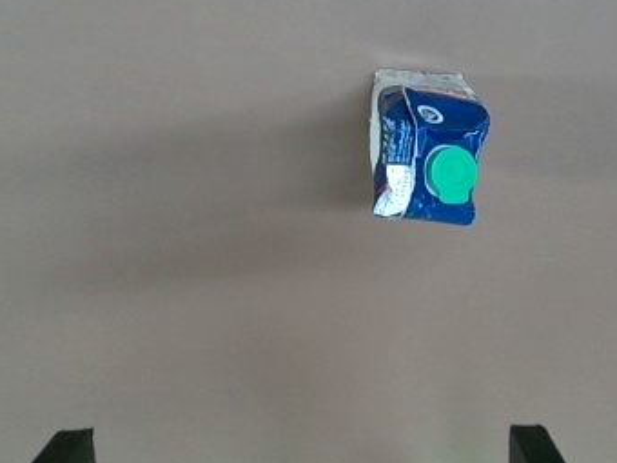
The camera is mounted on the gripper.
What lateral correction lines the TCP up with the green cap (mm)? 75 mm to the right
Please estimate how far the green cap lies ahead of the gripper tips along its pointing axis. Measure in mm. Approx. 268 mm
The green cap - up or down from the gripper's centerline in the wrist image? Up
